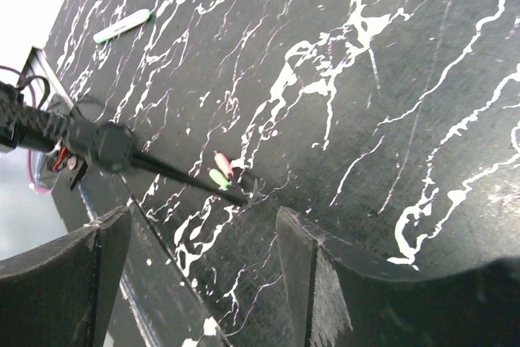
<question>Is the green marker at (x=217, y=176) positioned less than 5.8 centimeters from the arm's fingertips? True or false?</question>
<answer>False</answer>
